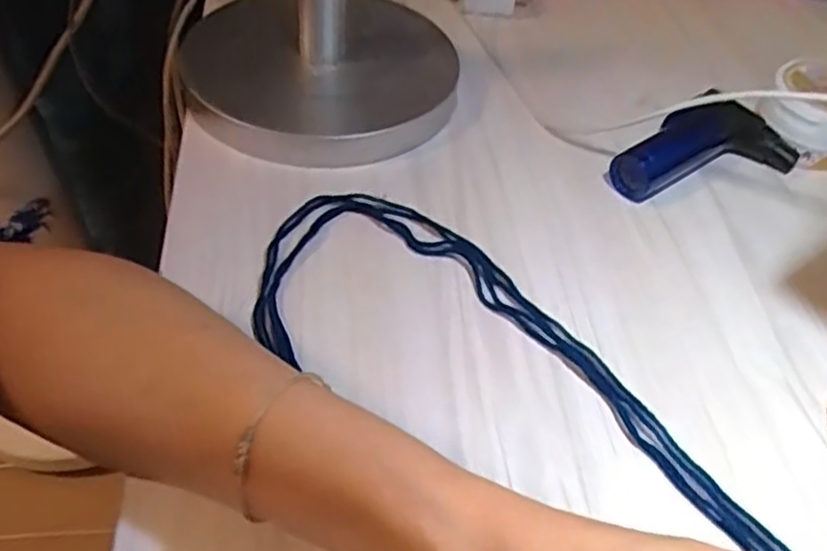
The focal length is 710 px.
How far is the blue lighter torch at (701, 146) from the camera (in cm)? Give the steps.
Edges: (610, 182), (792, 146)
Actual size ≈ 11.1 cm
Size in pixels = √((792 − 610)² + (182 − 146)²) = 186 px
Depth = focal length × actual size ÷ size in pixels = 710 × 11.1 ÷ 186 = 42.4 cm
